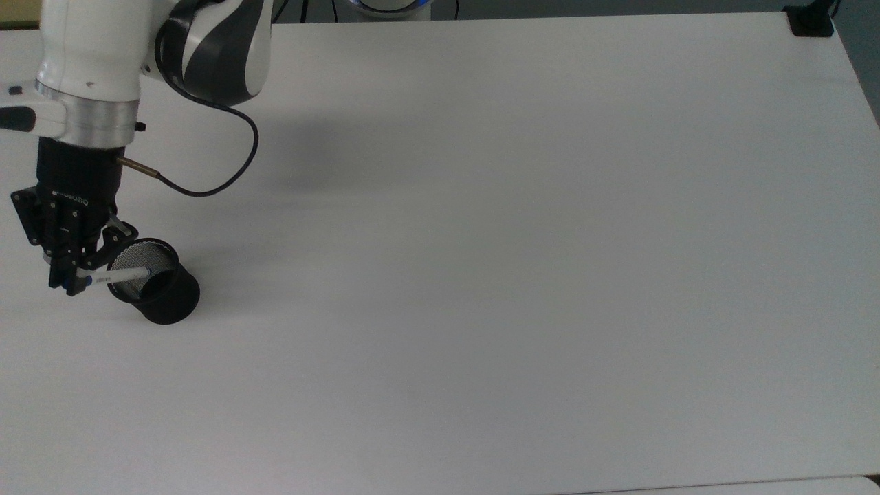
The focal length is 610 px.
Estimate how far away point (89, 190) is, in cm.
59.3
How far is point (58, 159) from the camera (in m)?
0.572
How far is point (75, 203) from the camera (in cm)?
61.6
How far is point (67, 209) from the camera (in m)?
0.620
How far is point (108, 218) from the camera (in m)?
0.619
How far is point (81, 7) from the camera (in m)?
0.513
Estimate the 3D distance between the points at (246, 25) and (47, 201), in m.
0.265
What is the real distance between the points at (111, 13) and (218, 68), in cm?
10.2
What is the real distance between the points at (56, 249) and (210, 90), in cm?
23.5
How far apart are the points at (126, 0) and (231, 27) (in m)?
0.098
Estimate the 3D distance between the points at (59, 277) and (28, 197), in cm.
9.0
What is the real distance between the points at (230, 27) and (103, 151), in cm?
17.7
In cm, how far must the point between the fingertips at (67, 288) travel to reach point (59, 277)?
1.5
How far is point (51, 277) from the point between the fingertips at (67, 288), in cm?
2.1
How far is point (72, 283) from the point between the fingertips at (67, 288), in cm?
2.4
